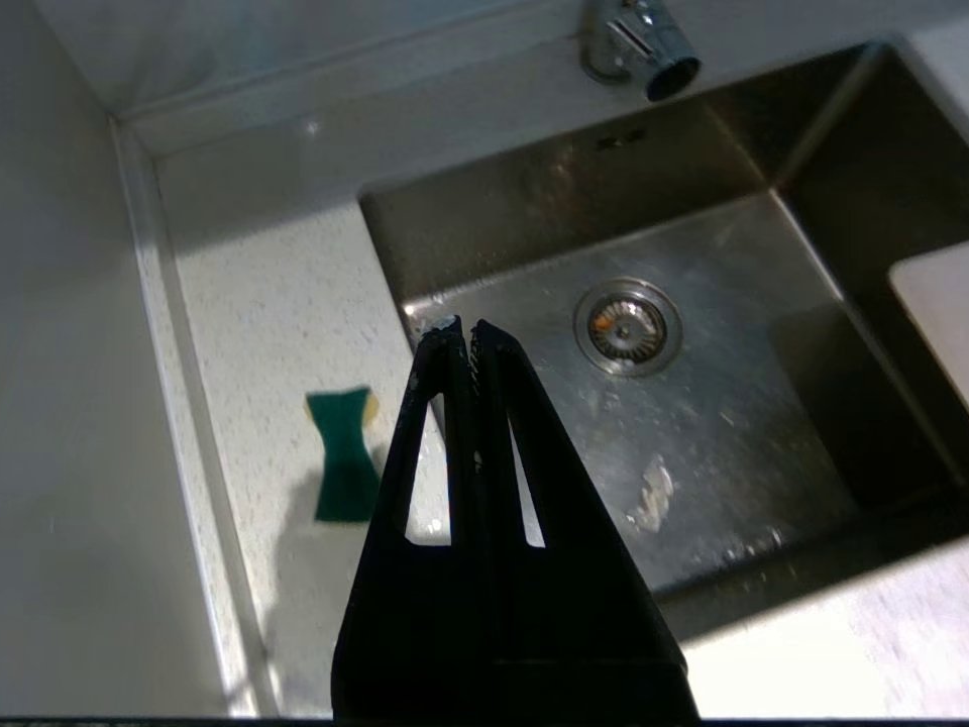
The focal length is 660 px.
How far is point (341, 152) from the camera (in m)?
0.593
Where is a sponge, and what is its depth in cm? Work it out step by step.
Position in the image: (341, 410)
Endpoints: (340, 391), (350, 522)
Span in the image = sqrt((350 - 340)**2 + (522 - 391)**2) = 131 px
Real span ~ 9.5 cm
Distance from the camera = focal length * real span / span in the image = 660 * 9.5 / 131 = 47.9 cm
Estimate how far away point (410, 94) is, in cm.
62.1
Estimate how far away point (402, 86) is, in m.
0.624
